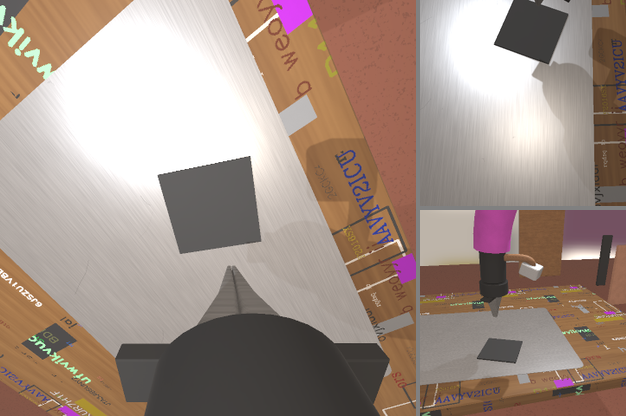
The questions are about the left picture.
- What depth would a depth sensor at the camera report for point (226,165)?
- 19.2 cm
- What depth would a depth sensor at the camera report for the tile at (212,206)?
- 20.7 cm
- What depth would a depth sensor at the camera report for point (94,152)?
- 19.7 cm
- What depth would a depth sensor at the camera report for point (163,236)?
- 22.6 cm
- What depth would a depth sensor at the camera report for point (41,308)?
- 27.4 cm
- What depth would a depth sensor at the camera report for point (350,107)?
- 17.5 cm
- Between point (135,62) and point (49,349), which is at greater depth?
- point (49,349)
